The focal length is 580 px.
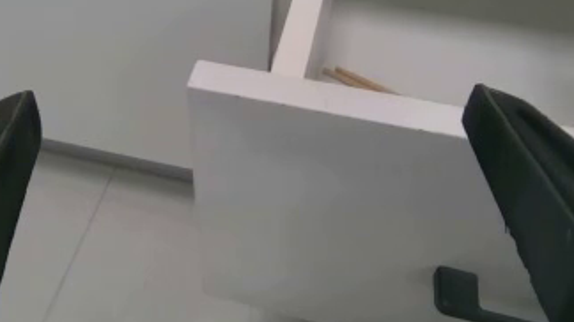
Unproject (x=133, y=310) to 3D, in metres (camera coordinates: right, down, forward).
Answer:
(-0.189, 0.181, 0.693)

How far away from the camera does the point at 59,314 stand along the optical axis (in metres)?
0.681

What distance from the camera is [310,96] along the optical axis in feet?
0.827

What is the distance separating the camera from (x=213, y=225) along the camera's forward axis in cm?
33.9

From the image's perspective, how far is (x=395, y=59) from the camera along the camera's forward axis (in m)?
0.531

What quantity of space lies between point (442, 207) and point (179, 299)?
488 millimetres

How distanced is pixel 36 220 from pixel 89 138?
15.8 centimetres

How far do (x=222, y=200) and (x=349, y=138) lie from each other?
0.293 feet

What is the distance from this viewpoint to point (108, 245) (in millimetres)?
742

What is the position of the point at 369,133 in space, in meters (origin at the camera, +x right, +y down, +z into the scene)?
(0.033, -0.012, 0.256)

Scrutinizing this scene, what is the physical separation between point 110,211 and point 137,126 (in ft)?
0.522

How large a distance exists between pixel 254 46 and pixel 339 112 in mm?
325

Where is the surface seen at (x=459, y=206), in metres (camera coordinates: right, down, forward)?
(0.078, 0.021, 0.286)

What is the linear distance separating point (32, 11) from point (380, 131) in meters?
0.451

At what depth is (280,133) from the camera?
264mm

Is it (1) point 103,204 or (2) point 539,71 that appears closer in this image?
(2) point 539,71

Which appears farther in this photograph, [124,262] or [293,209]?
[124,262]

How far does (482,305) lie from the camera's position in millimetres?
351

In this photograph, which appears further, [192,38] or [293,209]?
[192,38]

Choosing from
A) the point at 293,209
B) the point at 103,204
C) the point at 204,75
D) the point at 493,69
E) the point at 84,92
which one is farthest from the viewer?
the point at 103,204

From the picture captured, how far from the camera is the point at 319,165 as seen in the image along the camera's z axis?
10.95 inches

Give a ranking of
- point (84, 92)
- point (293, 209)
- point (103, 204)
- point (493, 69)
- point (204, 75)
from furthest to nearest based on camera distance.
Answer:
1. point (103, 204)
2. point (84, 92)
3. point (493, 69)
4. point (293, 209)
5. point (204, 75)

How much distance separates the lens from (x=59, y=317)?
68.0 centimetres
